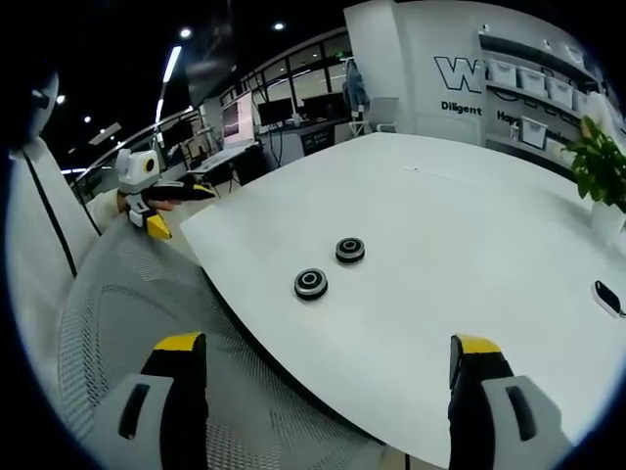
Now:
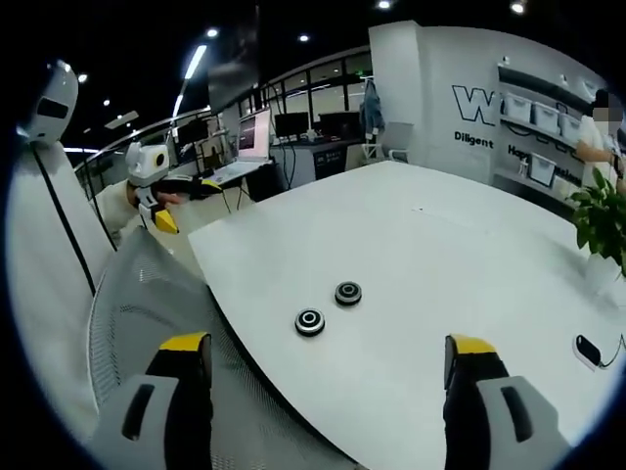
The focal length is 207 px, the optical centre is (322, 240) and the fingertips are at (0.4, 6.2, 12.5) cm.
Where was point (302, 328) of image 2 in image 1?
[302, 291]
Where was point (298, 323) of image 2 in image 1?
[298, 286]
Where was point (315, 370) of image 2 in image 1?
[321, 337]
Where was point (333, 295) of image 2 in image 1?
[333, 253]
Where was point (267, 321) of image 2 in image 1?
[264, 290]
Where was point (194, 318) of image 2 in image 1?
[188, 308]
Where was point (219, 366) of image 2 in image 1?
[215, 347]
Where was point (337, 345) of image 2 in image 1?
[341, 307]
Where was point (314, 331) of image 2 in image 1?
[316, 293]
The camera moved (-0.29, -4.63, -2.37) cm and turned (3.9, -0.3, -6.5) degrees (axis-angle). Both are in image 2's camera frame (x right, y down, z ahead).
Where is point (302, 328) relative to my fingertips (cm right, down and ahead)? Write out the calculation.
Same point in image 1: (302, 291)
Lens distortion: too large to triangulate
Estimated depth ≈ 27.2 cm
Right of the camera ≈ -2.8 cm
Down from the camera ≈ 12.4 cm
Offset = (right, down, depth) - fingertips = (-2.8, 12.4, 27.2) - (0.4, 6.2, 12.5) = (-3.2, 6.2, 14.7) cm
Would the fingertips close on that exact spot? no
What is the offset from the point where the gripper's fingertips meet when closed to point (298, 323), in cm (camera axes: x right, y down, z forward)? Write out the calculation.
Same point in image 1: (298, 286)
Lens distortion: too large to triangulate
Estimated depth ≈ 27.8 cm
Right of the camera ≈ -3.4 cm
Down from the camera ≈ 11.9 cm
Offset = (right, down, depth) - fingertips = (-3.4, 11.9, 27.8) - (0.4, 6.2, 12.5) = (-3.8, 5.7, 15.3) cm
Would the fingertips close on that exact spot? no
